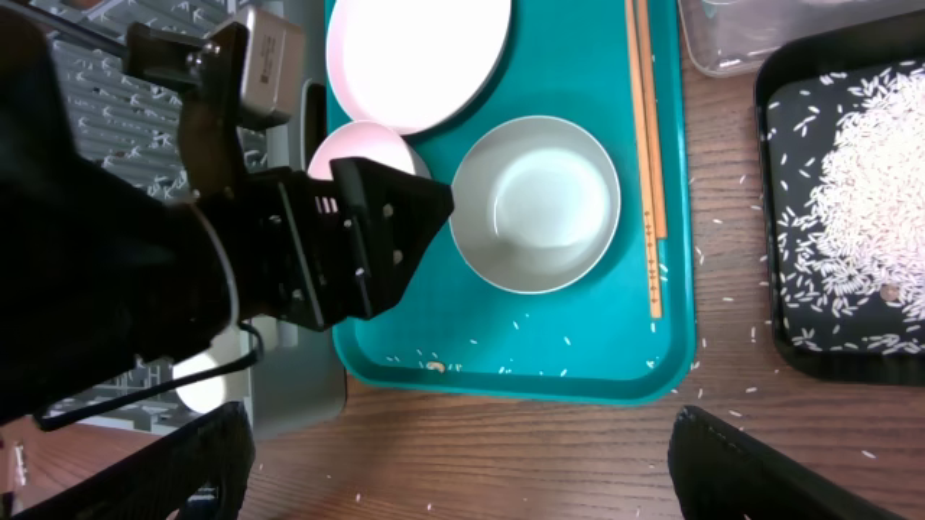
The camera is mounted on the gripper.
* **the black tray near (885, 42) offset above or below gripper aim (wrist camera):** up 7.3 cm
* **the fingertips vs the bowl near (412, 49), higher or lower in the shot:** lower
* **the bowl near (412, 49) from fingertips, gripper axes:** left 4.3 cm, up 6.7 cm and forward 38.2 cm
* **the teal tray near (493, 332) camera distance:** 37.6 cm
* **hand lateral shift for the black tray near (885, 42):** right 23.2 cm
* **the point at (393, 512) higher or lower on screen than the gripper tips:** lower
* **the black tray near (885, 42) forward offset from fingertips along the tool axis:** 21.0 cm
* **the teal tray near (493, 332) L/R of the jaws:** right
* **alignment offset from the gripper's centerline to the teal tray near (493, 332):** right 2.7 cm and down 14.0 cm
